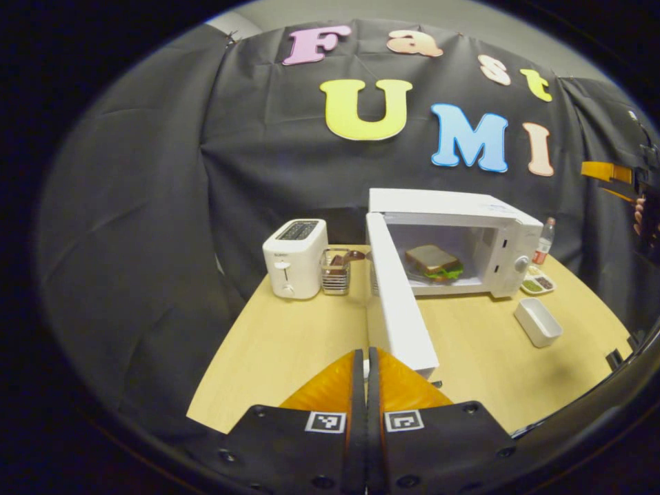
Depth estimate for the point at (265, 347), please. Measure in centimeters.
42.7 cm
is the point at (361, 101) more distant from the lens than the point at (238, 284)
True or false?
False
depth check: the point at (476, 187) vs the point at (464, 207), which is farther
The point at (476, 187)
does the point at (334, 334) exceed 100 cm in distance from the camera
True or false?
False
